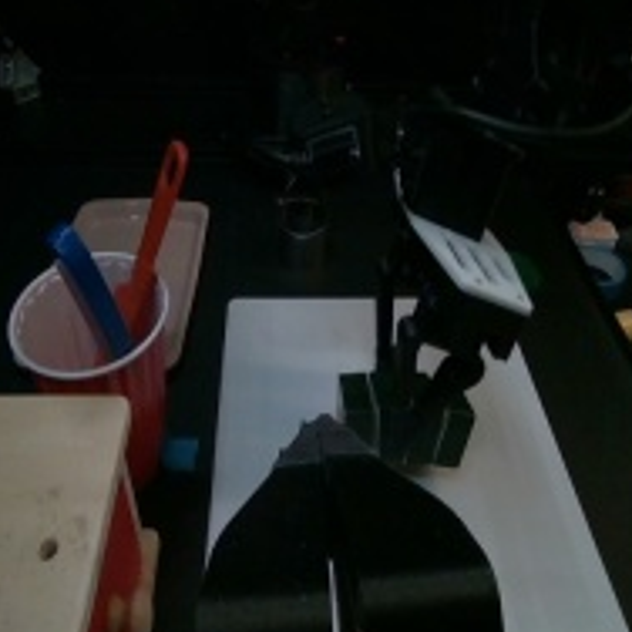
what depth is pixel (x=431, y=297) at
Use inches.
Approx. 12.8 in
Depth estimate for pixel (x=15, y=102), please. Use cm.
Approx. 78.6 cm
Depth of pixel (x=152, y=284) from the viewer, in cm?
Approx. 34.9 cm
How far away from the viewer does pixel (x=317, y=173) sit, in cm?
Approx. 63.4 cm
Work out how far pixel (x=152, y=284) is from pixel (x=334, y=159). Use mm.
Approx. 337 mm
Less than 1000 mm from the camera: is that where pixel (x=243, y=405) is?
Yes
